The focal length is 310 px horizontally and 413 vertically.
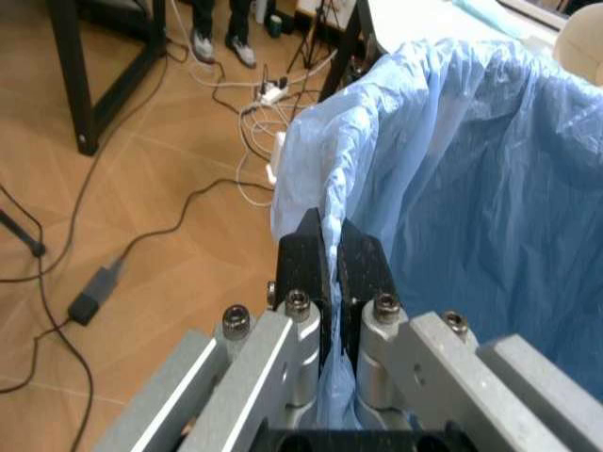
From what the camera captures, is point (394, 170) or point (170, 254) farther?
point (170, 254)

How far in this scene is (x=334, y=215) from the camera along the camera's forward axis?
0.103m

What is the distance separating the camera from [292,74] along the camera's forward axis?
1.934 meters

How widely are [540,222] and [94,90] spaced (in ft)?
5.361

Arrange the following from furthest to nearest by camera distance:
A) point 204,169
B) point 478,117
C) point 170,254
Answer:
point 204,169 > point 170,254 > point 478,117

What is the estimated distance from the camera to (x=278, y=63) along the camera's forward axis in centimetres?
198.3

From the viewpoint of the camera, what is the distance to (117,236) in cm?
98.3

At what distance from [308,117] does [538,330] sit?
0.182 m

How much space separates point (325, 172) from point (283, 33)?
7.932 ft

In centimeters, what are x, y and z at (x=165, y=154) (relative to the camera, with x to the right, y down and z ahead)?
(-55.3, -22.4, 124.4)

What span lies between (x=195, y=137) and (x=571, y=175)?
1.369 metres

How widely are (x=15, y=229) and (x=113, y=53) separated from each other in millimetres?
1037

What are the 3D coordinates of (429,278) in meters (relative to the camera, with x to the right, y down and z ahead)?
(0.093, 0.027, 0.219)

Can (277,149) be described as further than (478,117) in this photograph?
Yes

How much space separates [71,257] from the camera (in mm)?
904

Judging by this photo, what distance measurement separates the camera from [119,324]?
841mm

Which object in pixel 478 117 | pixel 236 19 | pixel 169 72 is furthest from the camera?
pixel 236 19

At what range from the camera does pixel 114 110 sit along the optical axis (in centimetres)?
123.8

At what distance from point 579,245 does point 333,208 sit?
16.6cm

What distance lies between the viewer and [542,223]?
0.181 meters

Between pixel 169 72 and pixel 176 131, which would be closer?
pixel 176 131

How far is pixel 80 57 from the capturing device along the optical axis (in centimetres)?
95.3

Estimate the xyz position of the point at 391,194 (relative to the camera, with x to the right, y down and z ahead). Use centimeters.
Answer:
(5.4, -1.5, 17.8)
